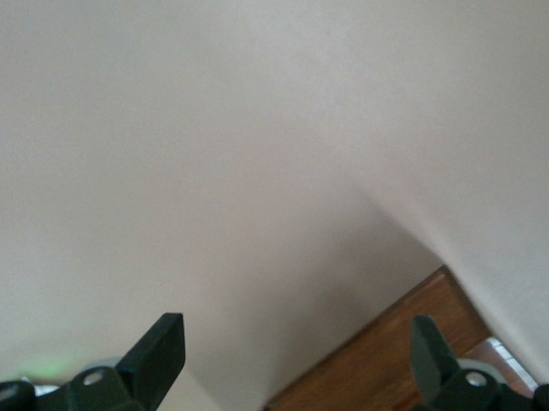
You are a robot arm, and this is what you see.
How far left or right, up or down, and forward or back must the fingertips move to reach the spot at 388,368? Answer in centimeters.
8.0 cm right, 14.7 cm down, 22.5 cm forward
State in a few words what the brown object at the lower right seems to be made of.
Wood or wood-like material
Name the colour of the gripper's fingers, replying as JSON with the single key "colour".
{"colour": "black"}
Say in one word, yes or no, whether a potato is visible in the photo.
No
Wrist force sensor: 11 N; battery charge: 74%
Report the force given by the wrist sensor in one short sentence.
The wrist force sensor reads 11 N.
